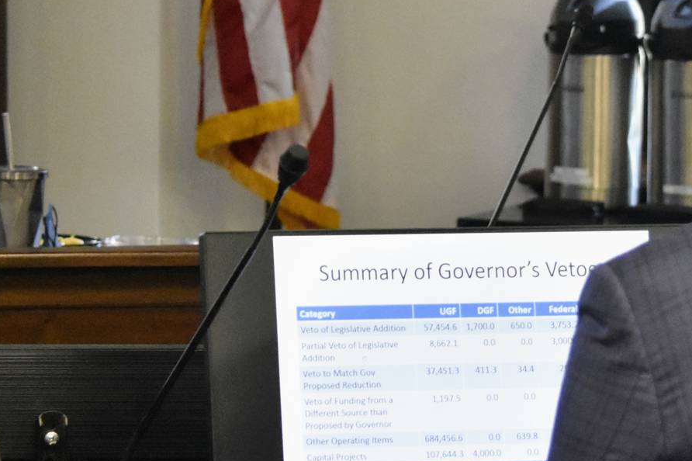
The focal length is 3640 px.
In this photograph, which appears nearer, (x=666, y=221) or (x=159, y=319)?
(x=159, y=319)

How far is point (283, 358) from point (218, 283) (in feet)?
0.30

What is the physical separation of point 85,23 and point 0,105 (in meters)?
0.35

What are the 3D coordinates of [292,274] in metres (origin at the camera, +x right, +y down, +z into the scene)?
(-0.05, 0.04, 3.40)

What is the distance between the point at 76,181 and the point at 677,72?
1375 mm

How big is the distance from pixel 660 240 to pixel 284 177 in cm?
69

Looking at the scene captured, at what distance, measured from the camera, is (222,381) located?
11.0ft

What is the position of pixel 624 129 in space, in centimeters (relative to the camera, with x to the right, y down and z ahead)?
(53, -19, 692)

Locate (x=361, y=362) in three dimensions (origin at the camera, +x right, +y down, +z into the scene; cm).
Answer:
(1, 12, 339)

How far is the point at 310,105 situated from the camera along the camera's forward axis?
24.0 feet

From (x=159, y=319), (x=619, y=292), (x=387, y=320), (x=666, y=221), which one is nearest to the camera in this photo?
(x=619, y=292)

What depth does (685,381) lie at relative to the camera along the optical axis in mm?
2340

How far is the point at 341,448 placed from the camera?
3.34 m

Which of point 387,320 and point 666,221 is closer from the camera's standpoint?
point 387,320

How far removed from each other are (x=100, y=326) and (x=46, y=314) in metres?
0.07

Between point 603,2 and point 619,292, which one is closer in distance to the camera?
point 619,292

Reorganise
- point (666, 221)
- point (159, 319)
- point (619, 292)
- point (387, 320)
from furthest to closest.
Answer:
point (666, 221) → point (159, 319) → point (387, 320) → point (619, 292)

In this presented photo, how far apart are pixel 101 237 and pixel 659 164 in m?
1.28

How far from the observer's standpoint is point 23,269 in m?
4.55

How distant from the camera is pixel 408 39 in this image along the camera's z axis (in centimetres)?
745

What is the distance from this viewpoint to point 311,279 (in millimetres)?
3397

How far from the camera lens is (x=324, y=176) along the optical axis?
7325mm

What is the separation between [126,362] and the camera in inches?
140
